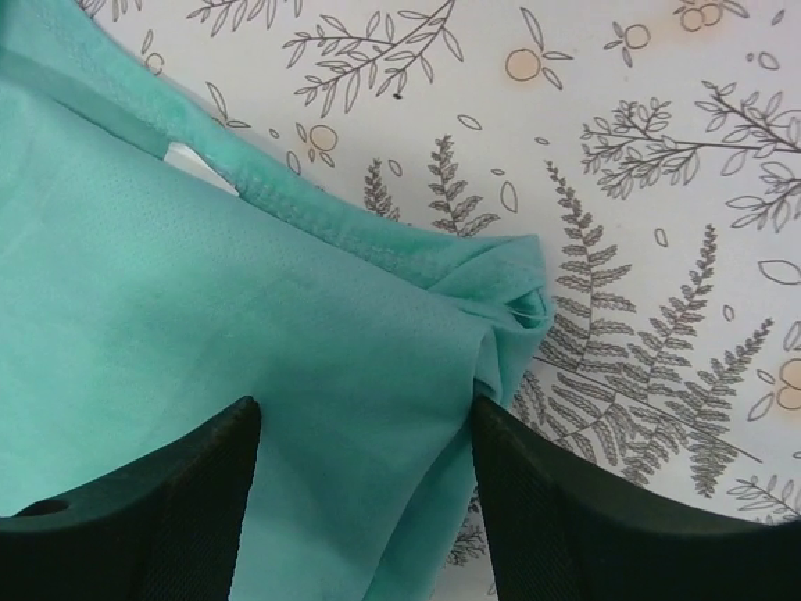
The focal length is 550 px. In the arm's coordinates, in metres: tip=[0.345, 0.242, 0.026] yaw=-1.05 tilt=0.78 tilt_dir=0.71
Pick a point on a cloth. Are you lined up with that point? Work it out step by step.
Cloth: pixel (110, 297)
Spot straight below the gripper: (363, 409)
Error right in the picture ≈ -0.069 m
Error up in the picture ≈ 0.030 m
Picture right, in the arm's axes = (cos(yaw), sin(yaw)) = (cos(-1.05), sin(-1.05)) = (0.498, -0.867)
Picture up, in the arm's axes = (-sin(yaw), cos(yaw)) = (0.867, 0.498)
Move = error right * picture right + error up * picture up = -0.069 * (0.498, -0.867) + 0.030 * (0.867, 0.498) = (-0.008, 0.075) m
New position = tip + move = (0.345, 0.242) + (-0.008, 0.075) = (0.337, 0.317) m
Length of the move = sqrt((-0.008)^2 + 0.075^2) = 0.075 m
Lined up (within 0.02 m)? 0.075 >= 0.02, so no
